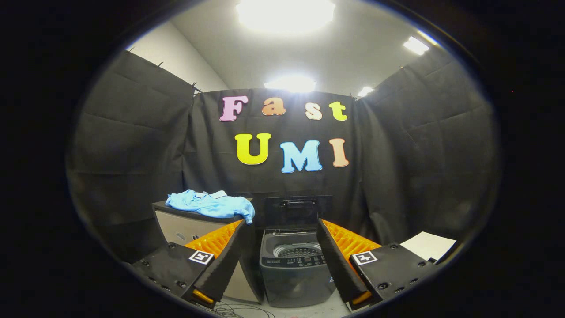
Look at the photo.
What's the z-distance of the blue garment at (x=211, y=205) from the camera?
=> ~0.430 m
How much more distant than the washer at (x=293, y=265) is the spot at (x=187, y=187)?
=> ~0.575 m
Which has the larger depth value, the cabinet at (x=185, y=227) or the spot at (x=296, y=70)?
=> The spot at (x=296, y=70)
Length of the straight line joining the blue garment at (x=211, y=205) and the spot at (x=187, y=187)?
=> ~0.795 m
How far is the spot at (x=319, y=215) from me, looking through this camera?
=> ~0.679 m
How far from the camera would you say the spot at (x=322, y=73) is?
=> ~2.184 m
